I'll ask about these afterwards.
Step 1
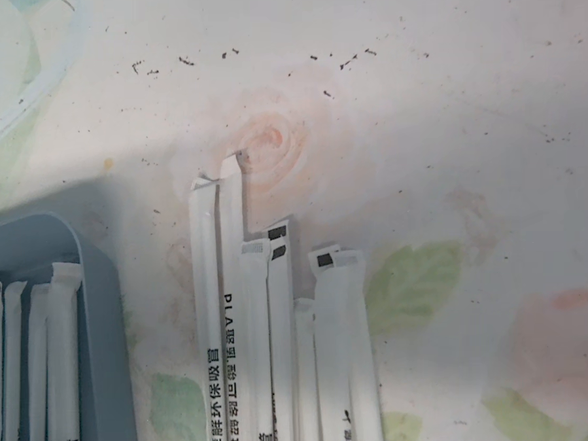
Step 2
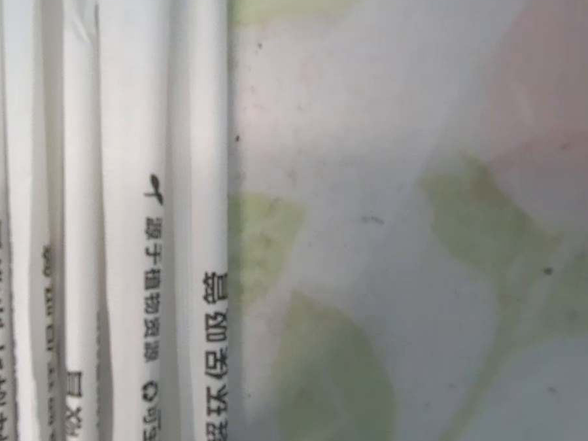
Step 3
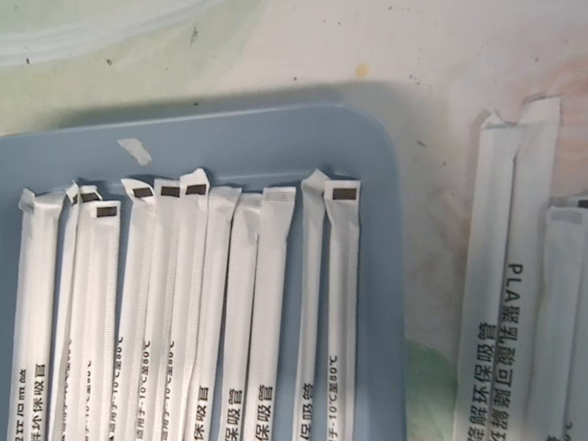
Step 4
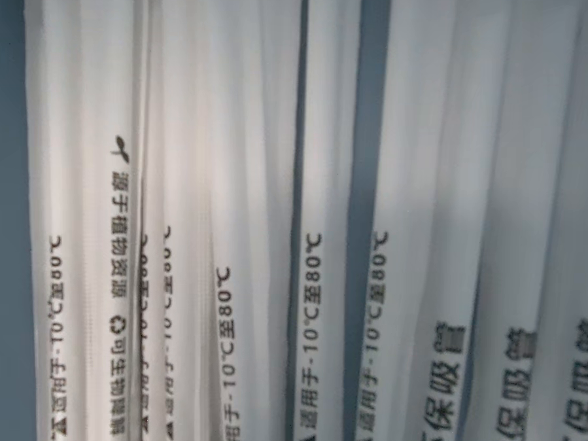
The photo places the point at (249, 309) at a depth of 10 cm.
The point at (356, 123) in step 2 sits 9 cm from the camera.
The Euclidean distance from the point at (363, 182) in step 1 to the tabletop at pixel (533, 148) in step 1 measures 7 cm.
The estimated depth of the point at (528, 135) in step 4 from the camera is 10 cm.
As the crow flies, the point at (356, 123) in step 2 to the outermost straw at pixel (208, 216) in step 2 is 3 cm.
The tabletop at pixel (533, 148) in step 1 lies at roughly 21 cm from the camera.
